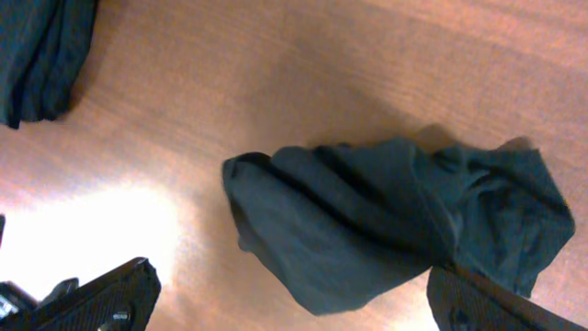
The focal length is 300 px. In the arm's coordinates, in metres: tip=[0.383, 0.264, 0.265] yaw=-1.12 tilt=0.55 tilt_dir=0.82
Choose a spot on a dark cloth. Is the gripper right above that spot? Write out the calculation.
Dark cloth: pixel (354, 215)
Where the gripper would land: (338, 214)
Gap right in the picture ≈ 0.017 m
Gap up in the picture ≈ 0.000 m
Picture right, in the arm's axes = (cos(yaw), sin(yaw)) = (cos(-1.12), sin(-1.12)) = (0.436, -0.900)
Picture up, in the arm's axes = (-sin(yaw), cos(yaw)) = (0.900, 0.436)
Move = gap right × picture right + gap up × picture up = 0.017 × (0.436, -0.900) + 0.000 × (0.900, 0.436) = (0.007, -0.015) m
Target = tip + move = (0.383, 0.264) + (0.007, -0.015) = (0.390, 0.249) m
Length of the move = √(0.007² + (-0.015)²) = 0.017 m
Lined up (within 0.02 m)? 0.017 < 0.02, so yes
